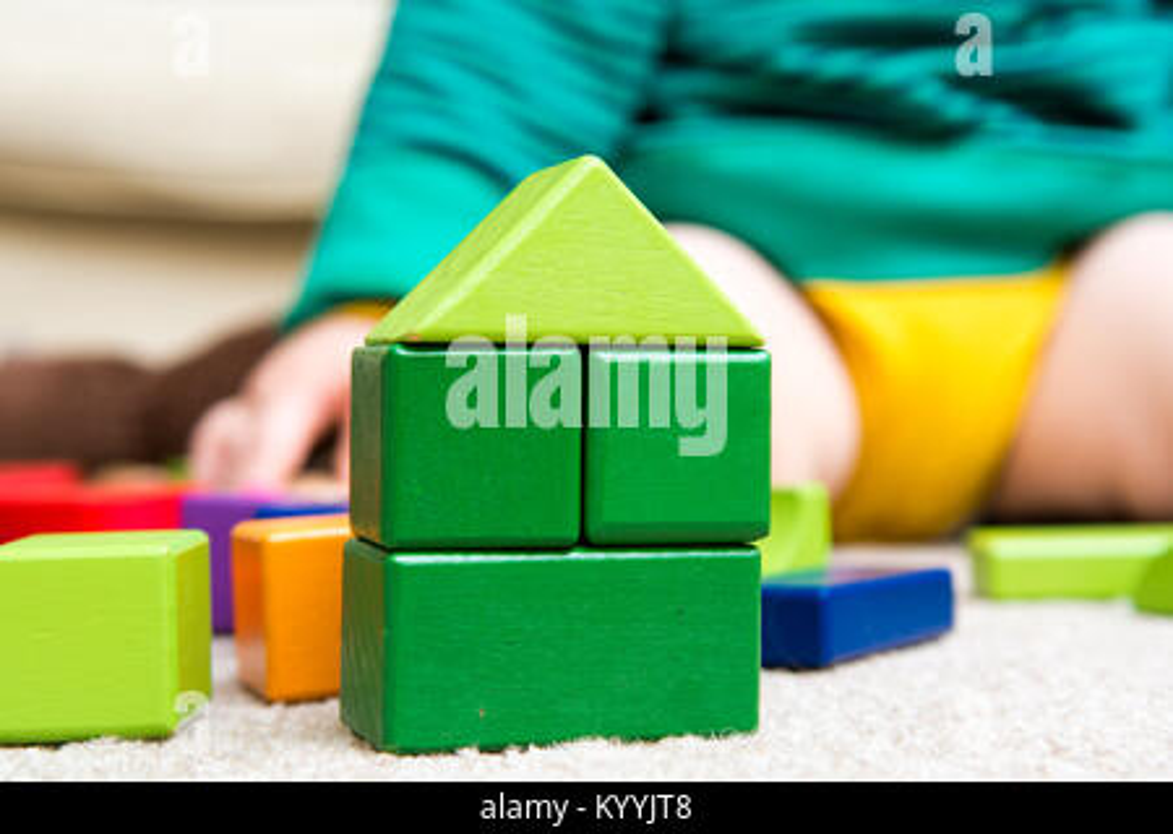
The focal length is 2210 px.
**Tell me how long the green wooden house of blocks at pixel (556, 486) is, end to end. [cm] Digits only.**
8.7

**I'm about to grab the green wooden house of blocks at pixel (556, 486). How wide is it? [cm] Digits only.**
6.2

